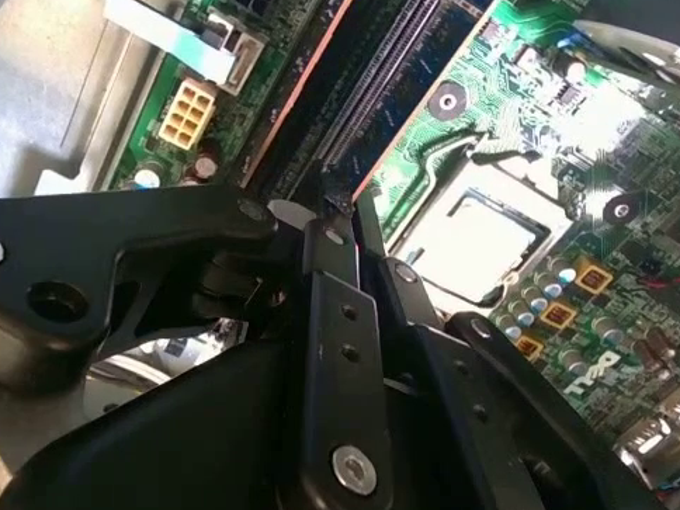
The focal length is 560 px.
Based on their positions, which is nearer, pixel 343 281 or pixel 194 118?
pixel 343 281

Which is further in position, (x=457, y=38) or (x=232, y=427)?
(x=457, y=38)

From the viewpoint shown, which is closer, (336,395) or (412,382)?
(336,395)

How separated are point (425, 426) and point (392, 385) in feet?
0.034

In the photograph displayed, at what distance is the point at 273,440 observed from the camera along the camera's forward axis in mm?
72

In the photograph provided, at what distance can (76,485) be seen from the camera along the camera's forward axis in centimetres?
5.4

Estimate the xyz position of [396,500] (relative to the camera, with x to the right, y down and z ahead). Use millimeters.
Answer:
(7, 31, 72)

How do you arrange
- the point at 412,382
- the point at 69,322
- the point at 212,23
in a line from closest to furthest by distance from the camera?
the point at 69,322, the point at 412,382, the point at 212,23

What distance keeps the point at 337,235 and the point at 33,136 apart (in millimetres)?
125

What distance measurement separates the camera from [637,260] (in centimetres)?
20.6

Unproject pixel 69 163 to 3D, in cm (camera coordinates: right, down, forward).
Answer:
(-9.5, -3.2, 18.9)

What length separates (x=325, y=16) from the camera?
0.464 ft

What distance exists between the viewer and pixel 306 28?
0.500 feet

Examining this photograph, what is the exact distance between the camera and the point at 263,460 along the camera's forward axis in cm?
6.8

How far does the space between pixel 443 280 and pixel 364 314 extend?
108mm

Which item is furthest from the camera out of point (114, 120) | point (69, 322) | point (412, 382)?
point (114, 120)

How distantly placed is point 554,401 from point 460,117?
9.7cm

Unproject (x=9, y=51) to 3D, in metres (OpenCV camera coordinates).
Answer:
(-0.106, -0.065, 0.170)

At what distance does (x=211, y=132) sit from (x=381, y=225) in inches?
2.57

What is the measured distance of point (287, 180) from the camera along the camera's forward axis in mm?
172

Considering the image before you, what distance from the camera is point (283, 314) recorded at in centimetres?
10.4

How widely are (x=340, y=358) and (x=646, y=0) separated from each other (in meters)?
0.098

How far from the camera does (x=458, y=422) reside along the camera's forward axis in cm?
8.1
